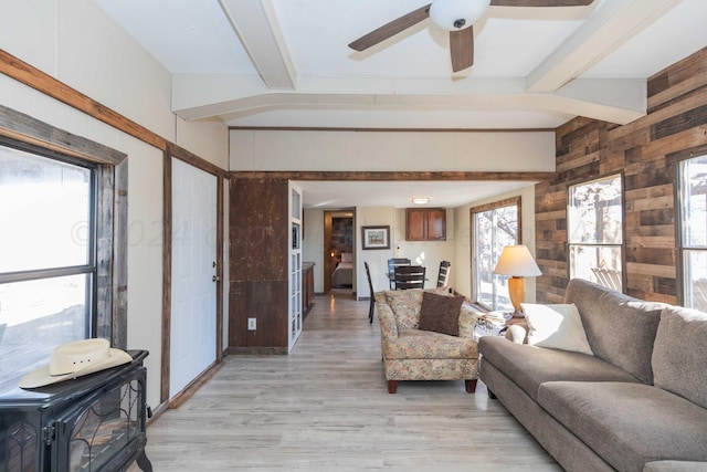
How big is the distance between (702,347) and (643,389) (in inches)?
14.6

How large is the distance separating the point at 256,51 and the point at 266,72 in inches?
11.2

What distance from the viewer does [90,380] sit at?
1.48m

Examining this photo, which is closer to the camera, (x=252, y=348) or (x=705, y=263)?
(x=705, y=263)

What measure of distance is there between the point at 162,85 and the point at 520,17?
8.59ft

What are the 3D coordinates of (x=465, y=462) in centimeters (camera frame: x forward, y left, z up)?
(205, -70, -140)

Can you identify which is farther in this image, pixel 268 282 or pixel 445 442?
pixel 268 282

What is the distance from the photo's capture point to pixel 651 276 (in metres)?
2.75

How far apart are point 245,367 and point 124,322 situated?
169 cm

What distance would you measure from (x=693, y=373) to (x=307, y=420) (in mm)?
2396

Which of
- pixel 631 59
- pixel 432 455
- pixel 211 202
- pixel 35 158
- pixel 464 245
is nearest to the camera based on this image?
pixel 35 158

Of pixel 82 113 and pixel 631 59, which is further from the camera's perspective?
pixel 631 59

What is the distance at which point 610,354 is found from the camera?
2.36 metres

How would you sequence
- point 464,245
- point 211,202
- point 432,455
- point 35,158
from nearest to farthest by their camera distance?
point 35,158 < point 432,455 < point 211,202 < point 464,245

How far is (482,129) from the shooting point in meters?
4.07

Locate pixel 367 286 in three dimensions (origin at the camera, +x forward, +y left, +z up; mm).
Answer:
(7309, -305, -1124)

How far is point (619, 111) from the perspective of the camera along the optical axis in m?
2.83

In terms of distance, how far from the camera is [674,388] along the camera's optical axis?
73.7 inches

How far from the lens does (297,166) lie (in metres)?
4.02

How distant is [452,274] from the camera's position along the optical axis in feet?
25.8

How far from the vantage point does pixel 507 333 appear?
285cm

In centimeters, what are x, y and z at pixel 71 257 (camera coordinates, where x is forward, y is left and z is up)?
(191, 163, -12)

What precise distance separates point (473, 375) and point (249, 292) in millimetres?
2632
